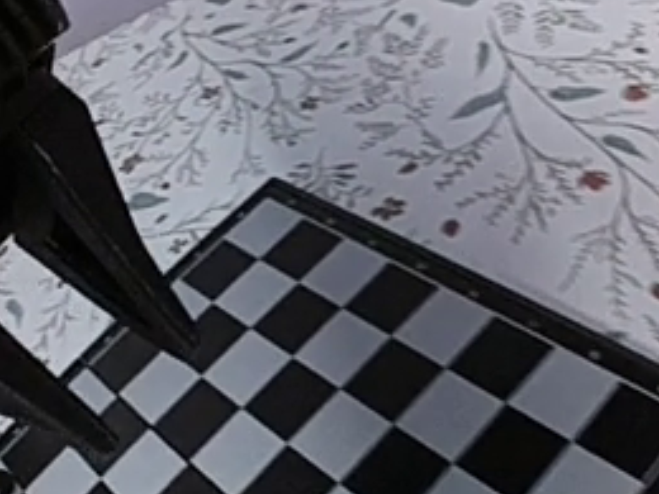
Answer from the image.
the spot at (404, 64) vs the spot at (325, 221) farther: The spot at (404, 64)
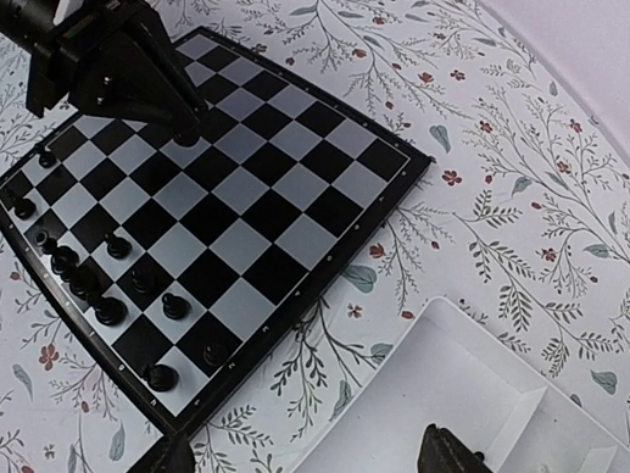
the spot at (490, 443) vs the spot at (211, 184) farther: The spot at (211, 184)
